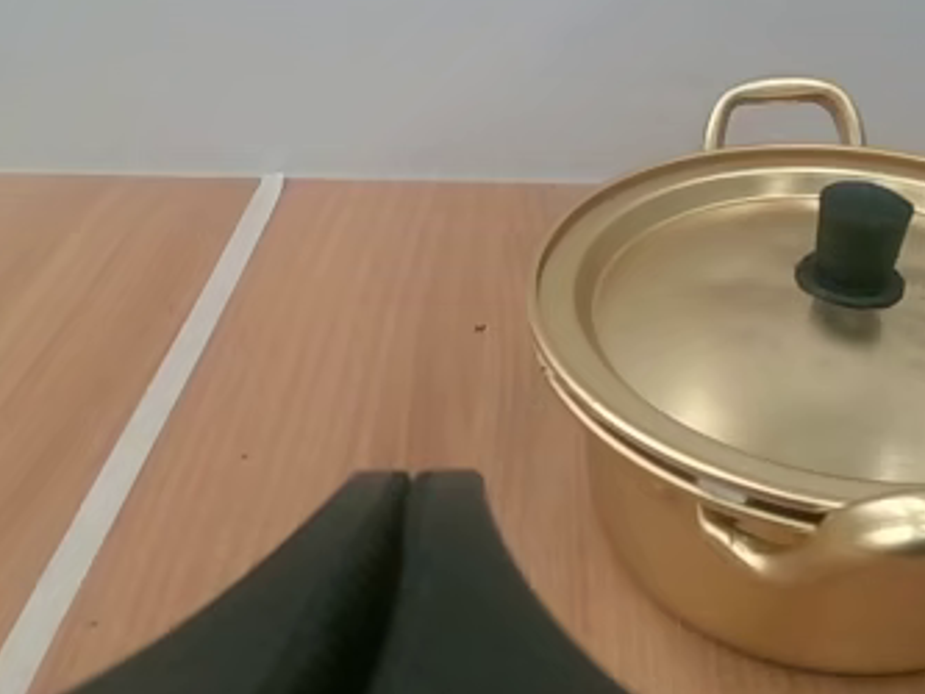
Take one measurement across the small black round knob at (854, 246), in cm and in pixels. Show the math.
Actual size ≈ 3.2 cm
Endpoints: (848, 307), (861, 182)
Size in the image = √((861 - 848)² + (307 - 182)²) = 126 px
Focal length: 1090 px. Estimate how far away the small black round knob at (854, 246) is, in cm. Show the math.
Depth = focal length · actual size / size in the image = 1090 · 3.2 / 126 = 27.7 cm
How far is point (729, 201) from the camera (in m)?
0.341
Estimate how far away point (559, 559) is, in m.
0.302
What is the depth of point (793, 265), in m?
0.293
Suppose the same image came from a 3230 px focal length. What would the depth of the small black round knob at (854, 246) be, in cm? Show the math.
Depth = focal length · actual size / size in the image = 3230 · 3.2 / 126 = 82.0 cm
